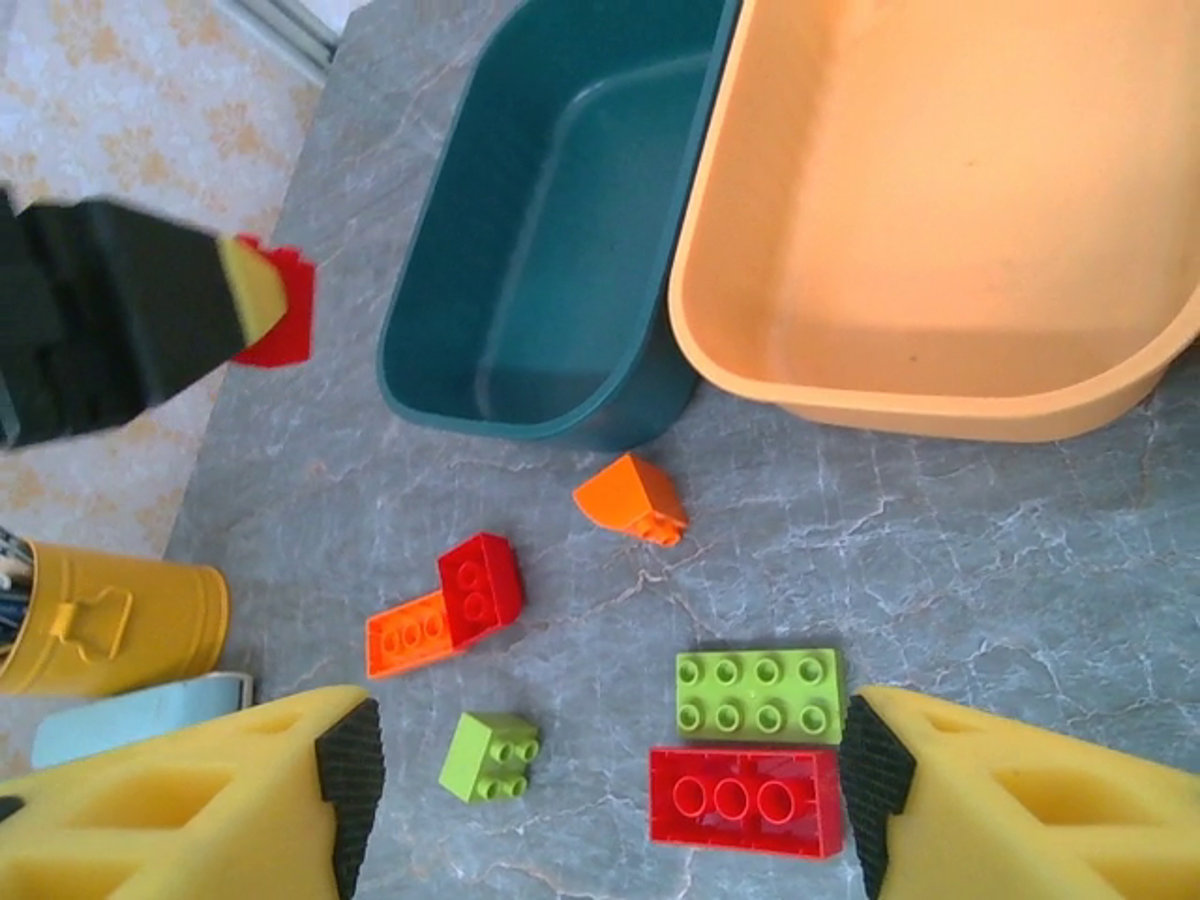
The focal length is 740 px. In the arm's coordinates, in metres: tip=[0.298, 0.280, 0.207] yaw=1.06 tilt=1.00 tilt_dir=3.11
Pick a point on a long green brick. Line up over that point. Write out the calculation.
Long green brick: at (735, 694)
Spot straight below the gripper: (948, 734)
Offset right in the picture ≈ -0.070 m
Offset up in the picture ≈ 0.015 m
Picture right, in the arm's axes = (cos(yaw), sin(yaw)) = (cos(1.06), sin(1.06)) = (0.489, 0.872)
Picture up, in the arm's axes = (-sin(yaw), cos(yaw)) = (-0.872, 0.489)
Move = offset right × picture right + offset up × picture up = -0.070 × (0.489, 0.872) + 0.015 × (-0.872, 0.489) = (-0.047, -0.054) m
New position = tip + move = (0.298, 0.280) + (-0.047, -0.054) = (0.251, 0.226) m
Distance to move = √((-0.047)² + (-0.054)²) = 0.072 m
Lined up to begin with (within 0.02 m)? 0.072 ≥ 0.02, so no
